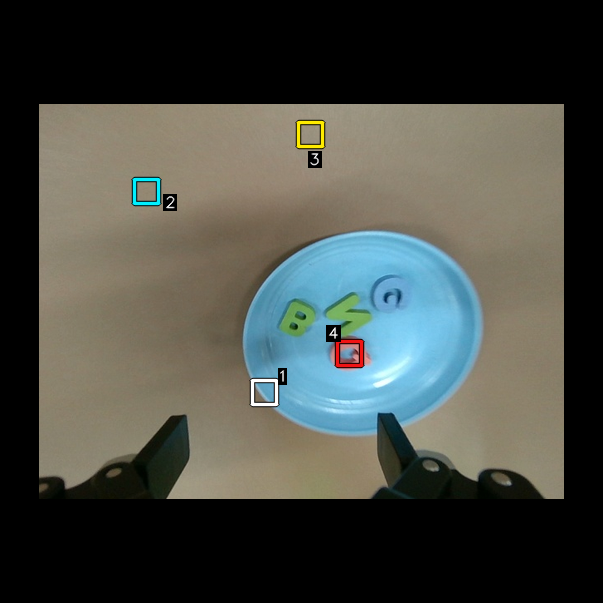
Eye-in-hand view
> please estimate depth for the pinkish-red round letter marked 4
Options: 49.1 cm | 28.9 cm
28.9 cm
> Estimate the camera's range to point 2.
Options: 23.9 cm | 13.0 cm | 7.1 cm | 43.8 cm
23.9 cm
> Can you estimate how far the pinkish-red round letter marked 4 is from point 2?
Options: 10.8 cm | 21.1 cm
21.1 cm
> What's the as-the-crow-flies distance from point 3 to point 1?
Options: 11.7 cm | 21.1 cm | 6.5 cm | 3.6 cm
21.1 cm
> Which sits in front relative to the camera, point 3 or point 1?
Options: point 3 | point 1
point 3
